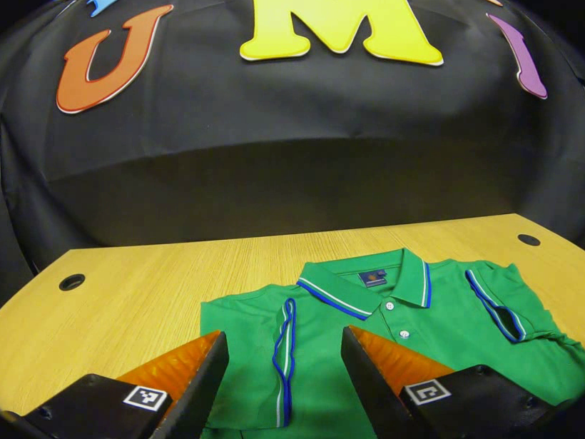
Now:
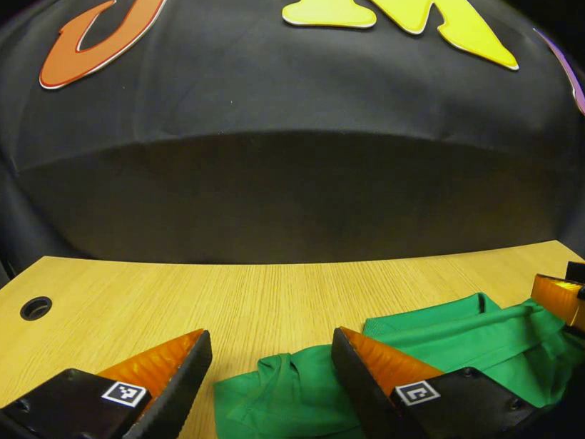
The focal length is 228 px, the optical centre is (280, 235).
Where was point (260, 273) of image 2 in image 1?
[236, 241]
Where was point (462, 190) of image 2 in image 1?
[383, 171]
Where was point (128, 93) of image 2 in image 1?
[137, 121]
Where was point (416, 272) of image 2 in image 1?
[352, 235]
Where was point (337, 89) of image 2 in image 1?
[275, 112]
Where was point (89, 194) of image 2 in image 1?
[110, 193]
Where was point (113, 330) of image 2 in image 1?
[133, 283]
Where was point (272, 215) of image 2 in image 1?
[240, 199]
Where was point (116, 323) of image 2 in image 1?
[135, 279]
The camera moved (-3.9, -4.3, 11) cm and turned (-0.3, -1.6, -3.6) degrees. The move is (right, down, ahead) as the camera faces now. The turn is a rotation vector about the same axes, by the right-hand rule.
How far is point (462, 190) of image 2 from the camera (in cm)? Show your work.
In image 1: (383, 171)
Lens distortion: too large to triangulate
Depth ≈ 20.2 cm
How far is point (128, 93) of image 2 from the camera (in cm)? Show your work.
In image 1: (137, 121)
Lens distortion: too large to triangulate
Depth ≈ 16.2 cm
